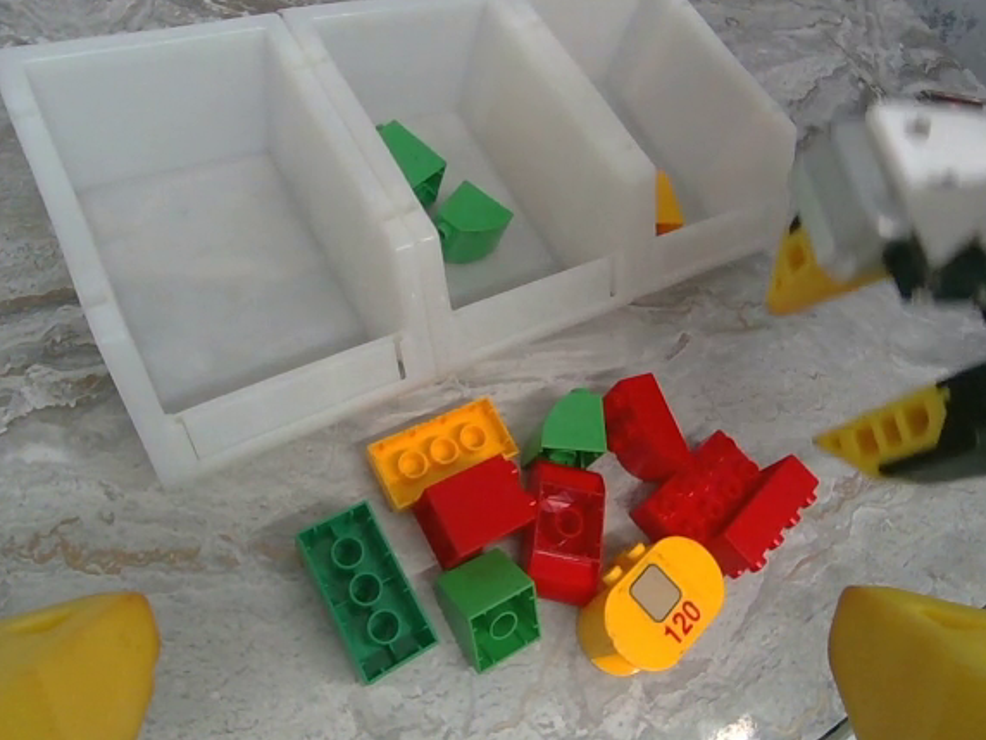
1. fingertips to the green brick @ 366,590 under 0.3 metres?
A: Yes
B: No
A: Yes
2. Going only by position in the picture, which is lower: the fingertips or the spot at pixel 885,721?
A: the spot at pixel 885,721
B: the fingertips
A: the spot at pixel 885,721
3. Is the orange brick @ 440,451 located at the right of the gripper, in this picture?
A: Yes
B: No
B: No
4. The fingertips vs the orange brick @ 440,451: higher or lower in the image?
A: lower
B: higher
A: lower
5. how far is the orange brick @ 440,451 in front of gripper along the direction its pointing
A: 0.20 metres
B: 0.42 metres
A: 0.20 metres
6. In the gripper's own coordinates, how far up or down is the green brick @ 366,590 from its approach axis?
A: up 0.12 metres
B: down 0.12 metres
B: down 0.12 metres
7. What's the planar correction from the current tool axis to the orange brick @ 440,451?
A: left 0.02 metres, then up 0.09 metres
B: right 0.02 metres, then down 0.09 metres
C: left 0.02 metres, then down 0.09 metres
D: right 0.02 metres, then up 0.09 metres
C: left 0.02 metres, then down 0.09 metres
